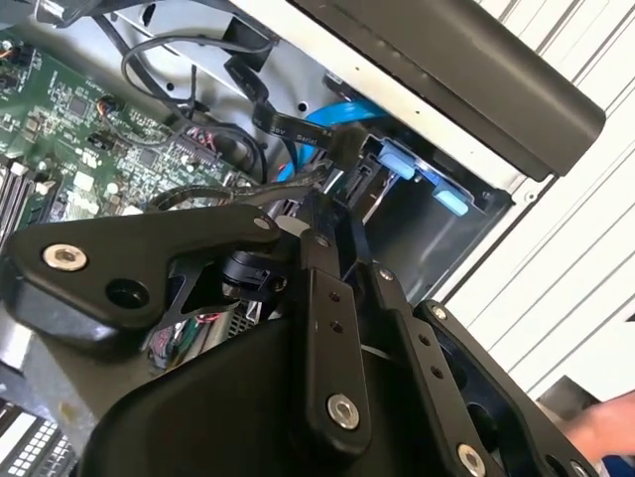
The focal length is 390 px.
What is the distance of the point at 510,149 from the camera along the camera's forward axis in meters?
0.15

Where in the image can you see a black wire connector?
(347,146)

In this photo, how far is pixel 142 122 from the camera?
29.5 cm

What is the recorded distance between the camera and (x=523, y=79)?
146mm

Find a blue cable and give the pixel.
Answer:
[346,112]

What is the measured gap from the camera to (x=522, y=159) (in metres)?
0.16

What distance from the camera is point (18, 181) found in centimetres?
29.7

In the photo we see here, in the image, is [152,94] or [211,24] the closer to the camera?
[211,24]

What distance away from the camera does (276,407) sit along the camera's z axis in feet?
0.23

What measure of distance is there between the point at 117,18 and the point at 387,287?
27.7cm

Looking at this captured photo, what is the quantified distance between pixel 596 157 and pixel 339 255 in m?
0.30

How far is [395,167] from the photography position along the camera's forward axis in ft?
0.55

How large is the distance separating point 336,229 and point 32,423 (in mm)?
362

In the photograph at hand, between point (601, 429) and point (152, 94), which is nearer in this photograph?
point (152, 94)

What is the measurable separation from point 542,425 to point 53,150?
0.35 metres

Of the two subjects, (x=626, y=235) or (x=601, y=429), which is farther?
(x=601, y=429)

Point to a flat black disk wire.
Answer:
(288, 129)

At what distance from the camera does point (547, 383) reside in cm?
43.4

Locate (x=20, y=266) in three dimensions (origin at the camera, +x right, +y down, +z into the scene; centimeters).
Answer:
(-4.8, 0.5, 6.3)

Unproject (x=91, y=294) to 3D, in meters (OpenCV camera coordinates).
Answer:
(-0.038, 0.010, 0.065)
